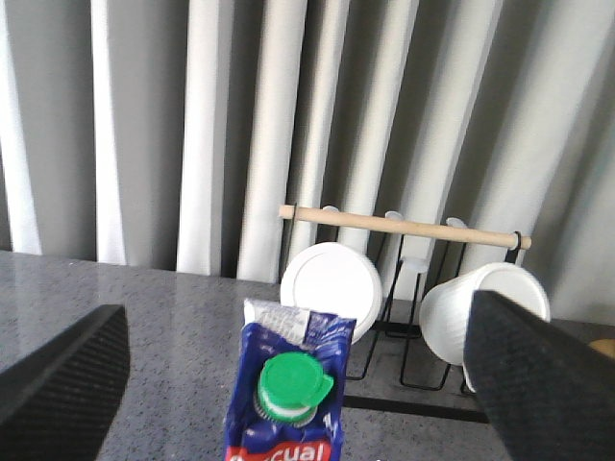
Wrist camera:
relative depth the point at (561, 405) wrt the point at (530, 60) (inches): -18.5
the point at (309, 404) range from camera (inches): 8.5
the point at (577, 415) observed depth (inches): 2.7
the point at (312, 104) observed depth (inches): 20.8
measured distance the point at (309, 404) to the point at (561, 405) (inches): 6.3
